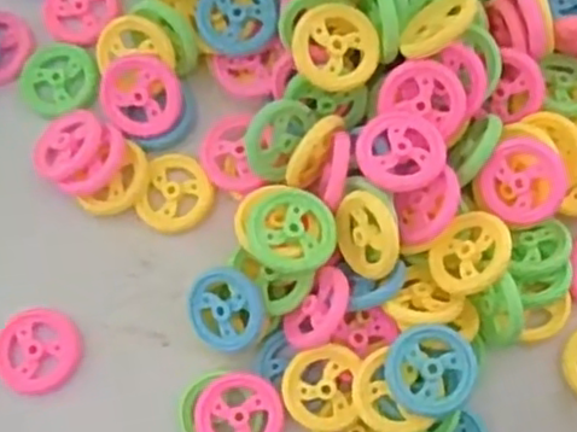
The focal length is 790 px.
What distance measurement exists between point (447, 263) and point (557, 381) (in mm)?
62

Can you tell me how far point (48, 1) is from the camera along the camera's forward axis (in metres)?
0.324

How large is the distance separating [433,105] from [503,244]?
5.5cm

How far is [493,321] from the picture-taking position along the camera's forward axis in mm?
266

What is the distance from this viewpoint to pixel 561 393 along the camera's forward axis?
0.899ft

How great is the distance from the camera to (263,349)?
0.280 meters

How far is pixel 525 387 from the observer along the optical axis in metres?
0.278

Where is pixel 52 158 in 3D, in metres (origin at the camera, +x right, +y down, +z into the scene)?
(-0.087, -0.021, 0.301)

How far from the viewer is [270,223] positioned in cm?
26.7

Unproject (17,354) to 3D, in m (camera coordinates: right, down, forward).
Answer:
(-0.096, 0.050, 0.287)

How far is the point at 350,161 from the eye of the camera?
10.58 inches

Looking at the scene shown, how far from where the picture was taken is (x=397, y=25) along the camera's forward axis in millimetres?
271

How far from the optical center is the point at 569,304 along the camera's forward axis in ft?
0.897

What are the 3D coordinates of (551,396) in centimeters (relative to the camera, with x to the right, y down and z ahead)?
(9.5, 6.5, 27.5)

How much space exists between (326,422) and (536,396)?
0.256 ft
